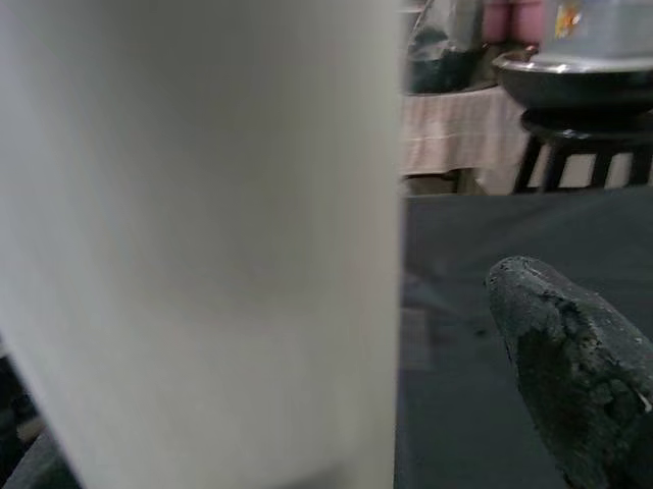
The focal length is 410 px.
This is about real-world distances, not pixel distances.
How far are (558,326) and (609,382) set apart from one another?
0.42 inches

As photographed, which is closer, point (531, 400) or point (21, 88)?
point (21, 88)

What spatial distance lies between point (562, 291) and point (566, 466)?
0.092ft

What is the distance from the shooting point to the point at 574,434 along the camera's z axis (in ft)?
0.213

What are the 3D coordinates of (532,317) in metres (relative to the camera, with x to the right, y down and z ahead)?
(0.036, 0.014, 0.073)

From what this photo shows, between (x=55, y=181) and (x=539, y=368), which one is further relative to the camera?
(x=539, y=368)

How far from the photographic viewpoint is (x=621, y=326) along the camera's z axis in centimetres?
6.5

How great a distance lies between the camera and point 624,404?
2.29 inches

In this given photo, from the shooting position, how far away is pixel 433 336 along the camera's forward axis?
0.286 meters

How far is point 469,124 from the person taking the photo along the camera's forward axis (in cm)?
81.6

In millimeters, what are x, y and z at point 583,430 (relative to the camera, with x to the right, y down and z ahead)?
(39, 29, 64)

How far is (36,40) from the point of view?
3.8cm

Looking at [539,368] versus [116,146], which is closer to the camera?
[116,146]

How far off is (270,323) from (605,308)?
5.3 centimetres

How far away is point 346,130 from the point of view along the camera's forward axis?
51 mm

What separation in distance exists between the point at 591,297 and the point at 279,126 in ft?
0.188

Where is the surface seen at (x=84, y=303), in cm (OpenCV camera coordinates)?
(-2.9, 0.7, 4.9)

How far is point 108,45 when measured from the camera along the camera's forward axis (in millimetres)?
39

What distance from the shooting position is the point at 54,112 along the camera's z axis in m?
0.042

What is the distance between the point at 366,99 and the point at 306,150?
1.1 centimetres
